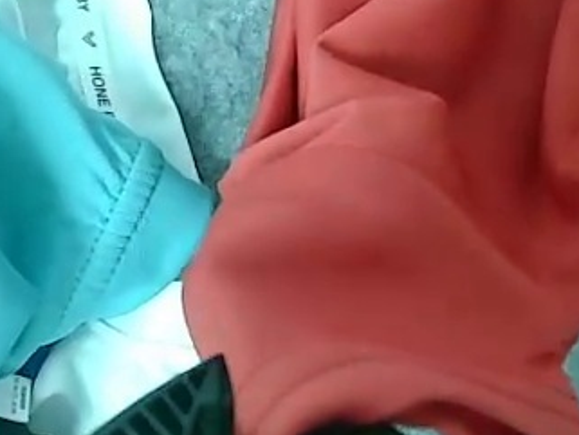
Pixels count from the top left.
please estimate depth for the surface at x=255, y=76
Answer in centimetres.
24.7 cm or so.

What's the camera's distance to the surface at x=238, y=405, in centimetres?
The camera is 11.9 cm from the surface at x=238, y=405.

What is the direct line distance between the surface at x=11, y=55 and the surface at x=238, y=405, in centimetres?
~13.2 cm

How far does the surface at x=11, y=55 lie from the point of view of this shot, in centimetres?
That's 21.1 cm.

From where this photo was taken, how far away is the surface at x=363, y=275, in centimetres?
The surface at x=363, y=275 sits about 12.9 cm away.

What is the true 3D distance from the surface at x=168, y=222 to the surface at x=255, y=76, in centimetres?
Around 5.7 cm, point to point.

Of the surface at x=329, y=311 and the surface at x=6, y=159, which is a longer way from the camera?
The surface at x=6, y=159 is more distant.

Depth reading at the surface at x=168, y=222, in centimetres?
It's about 21.9 cm away.

